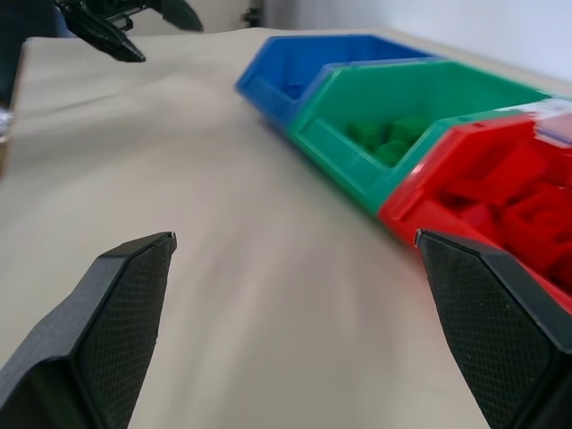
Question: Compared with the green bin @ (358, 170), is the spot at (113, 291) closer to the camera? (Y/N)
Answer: Y

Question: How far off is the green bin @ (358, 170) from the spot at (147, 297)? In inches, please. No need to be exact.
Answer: ~8in

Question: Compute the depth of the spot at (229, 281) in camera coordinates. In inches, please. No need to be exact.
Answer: ~9in

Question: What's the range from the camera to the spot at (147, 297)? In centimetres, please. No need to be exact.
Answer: ~8cm

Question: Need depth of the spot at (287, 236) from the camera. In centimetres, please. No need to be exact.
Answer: ~25cm

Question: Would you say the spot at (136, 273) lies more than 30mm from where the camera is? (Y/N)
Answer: Y

